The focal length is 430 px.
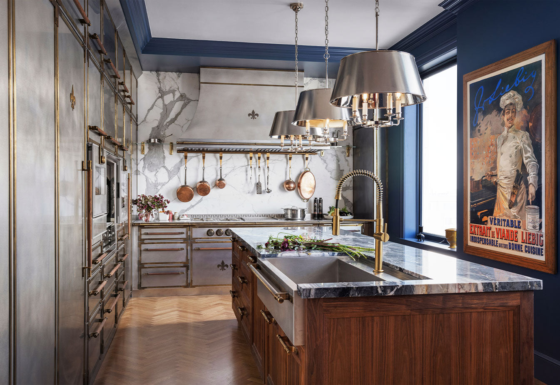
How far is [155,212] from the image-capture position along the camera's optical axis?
5.28 m

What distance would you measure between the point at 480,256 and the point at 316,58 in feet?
9.28

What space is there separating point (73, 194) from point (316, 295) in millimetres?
1371

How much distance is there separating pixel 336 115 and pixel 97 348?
2.12 metres

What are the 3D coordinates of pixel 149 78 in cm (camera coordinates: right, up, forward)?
(-163, 144, 538)

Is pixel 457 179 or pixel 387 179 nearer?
pixel 457 179

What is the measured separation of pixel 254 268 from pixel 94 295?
1007 mm

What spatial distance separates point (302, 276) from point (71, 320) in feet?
3.95

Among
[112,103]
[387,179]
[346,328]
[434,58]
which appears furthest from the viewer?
[387,179]

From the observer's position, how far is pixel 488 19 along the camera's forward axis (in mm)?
3258

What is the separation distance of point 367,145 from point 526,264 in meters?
2.79

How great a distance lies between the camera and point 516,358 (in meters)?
1.63

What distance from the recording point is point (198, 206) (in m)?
5.51

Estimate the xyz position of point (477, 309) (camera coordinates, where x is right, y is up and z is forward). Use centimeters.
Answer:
(75, -44, 163)

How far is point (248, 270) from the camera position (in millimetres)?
2975

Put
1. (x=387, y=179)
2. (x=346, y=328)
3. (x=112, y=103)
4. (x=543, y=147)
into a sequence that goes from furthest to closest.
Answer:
(x=387, y=179)
(x=112, y=103)
(x=543, y=147)
(x=346, y=328)

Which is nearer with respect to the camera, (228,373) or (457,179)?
(228,373)

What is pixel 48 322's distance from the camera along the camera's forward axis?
5.71 ft

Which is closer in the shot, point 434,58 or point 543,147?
point 543,147

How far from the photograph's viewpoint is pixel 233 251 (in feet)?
12.6

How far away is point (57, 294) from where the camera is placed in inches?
73.5

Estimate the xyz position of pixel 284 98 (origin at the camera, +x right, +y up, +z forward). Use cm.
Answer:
(5, 114, 519)

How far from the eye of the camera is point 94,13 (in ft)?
8.76
